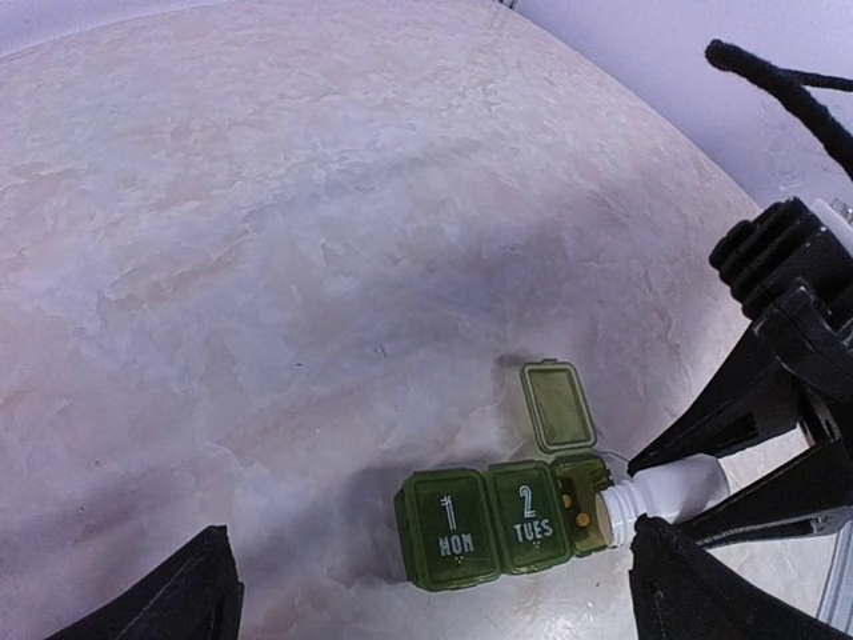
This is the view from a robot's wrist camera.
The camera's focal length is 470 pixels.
Operator: With the gripper not moving, is it right or left that the white bottle @ <673, 492> must go in the image to align with it?
Robot: left
Operator: In the photo, does the green pill organizer @ <472, 527> sit to the right or to the left of the fingertips?
Robot: right
